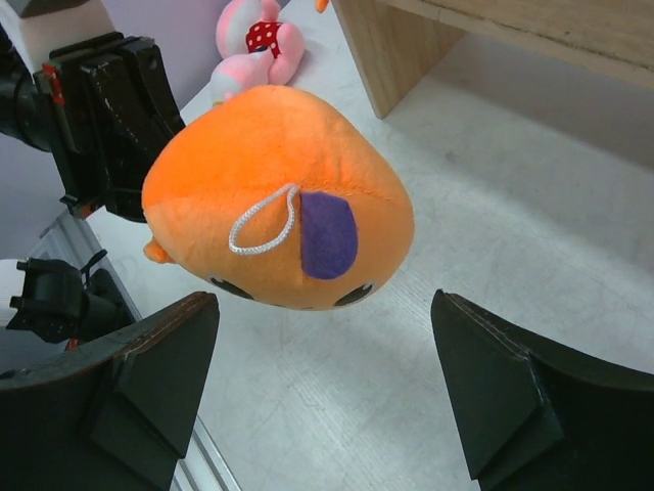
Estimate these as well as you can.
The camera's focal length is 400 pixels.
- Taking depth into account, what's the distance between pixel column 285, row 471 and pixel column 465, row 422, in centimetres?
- ~36.1 cm.
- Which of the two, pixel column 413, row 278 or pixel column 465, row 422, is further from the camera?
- Pixel column 413, row 278.
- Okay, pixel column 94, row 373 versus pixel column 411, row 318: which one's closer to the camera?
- Pixel column 94, row 373.
